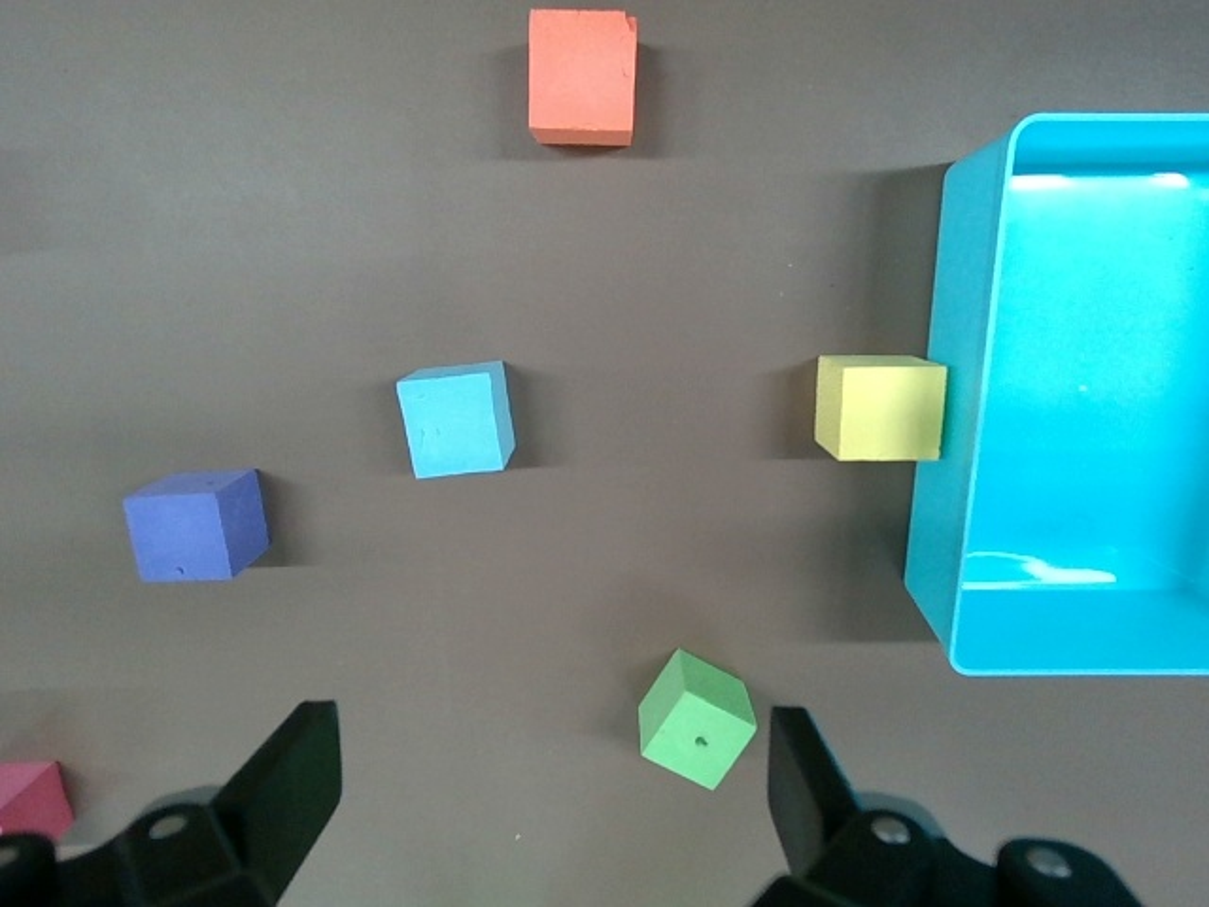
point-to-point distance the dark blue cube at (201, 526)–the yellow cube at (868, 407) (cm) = 43.4
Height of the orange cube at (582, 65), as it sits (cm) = 6.2
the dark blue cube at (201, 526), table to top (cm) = 6.1
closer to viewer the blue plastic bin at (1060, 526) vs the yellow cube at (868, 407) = yellow cube
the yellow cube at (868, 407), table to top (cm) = 6.0
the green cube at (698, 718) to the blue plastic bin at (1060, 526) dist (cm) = 30.0
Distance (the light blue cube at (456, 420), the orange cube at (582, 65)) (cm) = 21.7
